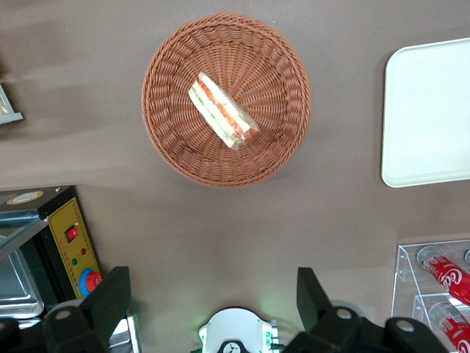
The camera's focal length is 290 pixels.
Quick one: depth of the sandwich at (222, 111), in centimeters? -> 45.0 centimeters, roughly.
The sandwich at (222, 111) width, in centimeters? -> Looks like 5.5 centimeters.
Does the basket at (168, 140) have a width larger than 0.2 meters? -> Yes
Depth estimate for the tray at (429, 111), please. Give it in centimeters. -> Somewhere near 53.5 centimeters.
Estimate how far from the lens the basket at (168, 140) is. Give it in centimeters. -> It's 53.5 centimeters away.
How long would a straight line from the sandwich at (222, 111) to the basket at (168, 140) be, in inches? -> Around 5.5 inches.
